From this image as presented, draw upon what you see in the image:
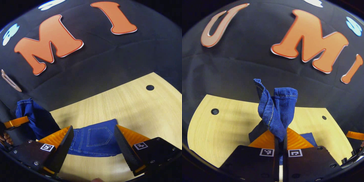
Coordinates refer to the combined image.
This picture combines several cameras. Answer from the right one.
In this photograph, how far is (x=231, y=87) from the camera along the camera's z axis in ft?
1.608

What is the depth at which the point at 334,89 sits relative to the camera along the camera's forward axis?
505 mm

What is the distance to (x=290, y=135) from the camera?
0.329ft

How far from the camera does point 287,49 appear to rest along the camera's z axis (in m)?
0.315

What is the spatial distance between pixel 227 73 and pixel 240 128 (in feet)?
1.176

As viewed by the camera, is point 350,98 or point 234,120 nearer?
point 234,120

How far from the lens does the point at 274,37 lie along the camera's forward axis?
0.899 ft

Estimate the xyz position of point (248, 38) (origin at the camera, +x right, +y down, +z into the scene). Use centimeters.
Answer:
(-11.6, -26.5, 27.9)

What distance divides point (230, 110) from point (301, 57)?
0.546m

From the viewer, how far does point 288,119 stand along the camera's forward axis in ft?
0.362

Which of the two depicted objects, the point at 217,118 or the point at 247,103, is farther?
the point at 247,103

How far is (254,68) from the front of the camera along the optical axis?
39.6 centimetres

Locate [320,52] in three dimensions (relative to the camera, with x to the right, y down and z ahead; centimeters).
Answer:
(22.6, -22.0, 30.6)

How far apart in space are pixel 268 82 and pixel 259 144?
40.4 centimetres

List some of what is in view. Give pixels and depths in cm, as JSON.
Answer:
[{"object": "counter", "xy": [221, 131], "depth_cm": 32.1}, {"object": "jeans", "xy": [277, 111], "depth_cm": 11.0}]

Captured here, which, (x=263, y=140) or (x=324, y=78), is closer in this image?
(x=263, y=140)

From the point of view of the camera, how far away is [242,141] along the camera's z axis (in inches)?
12.38

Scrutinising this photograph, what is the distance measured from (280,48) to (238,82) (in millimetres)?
326
